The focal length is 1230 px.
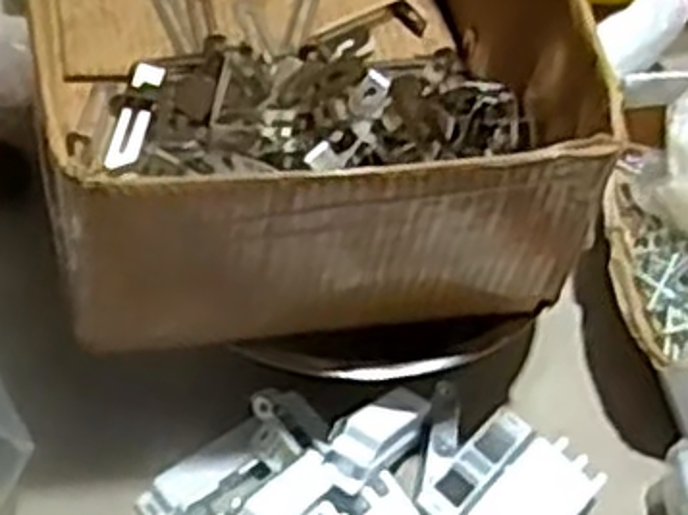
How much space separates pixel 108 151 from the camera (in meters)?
0.648

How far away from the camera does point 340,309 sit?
23.48 inches

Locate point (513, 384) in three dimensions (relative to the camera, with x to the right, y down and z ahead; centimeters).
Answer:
(9.2, 7.0, 68.5)

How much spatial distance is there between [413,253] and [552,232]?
0.064 metres

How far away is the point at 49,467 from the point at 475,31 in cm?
33.9

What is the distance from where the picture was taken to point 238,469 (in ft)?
2.019

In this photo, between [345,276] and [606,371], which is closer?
[345,276]

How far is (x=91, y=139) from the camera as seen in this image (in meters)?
0.654

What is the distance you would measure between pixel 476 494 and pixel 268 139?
0.209 metres

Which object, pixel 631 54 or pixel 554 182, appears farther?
pixel 631 54

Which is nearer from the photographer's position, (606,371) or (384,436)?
(384,436)

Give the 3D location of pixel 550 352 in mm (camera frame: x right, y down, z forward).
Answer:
(114, 53, 700)

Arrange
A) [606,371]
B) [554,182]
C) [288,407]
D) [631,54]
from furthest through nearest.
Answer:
[631,54], [606,371], [288,407], [554,182]

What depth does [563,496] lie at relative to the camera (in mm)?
617

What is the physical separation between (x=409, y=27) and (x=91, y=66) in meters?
0.190

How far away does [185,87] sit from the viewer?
65.6cm

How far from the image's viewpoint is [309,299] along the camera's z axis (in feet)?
1.909

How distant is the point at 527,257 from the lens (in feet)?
1.939

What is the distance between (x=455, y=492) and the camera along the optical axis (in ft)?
1.992

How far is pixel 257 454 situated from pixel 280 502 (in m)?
0.070

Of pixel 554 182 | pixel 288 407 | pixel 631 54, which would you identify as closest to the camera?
pixel 554 182

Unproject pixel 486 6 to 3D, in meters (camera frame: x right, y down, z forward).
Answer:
(0.078, -0.139, 0.695)

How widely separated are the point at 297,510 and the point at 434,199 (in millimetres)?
152
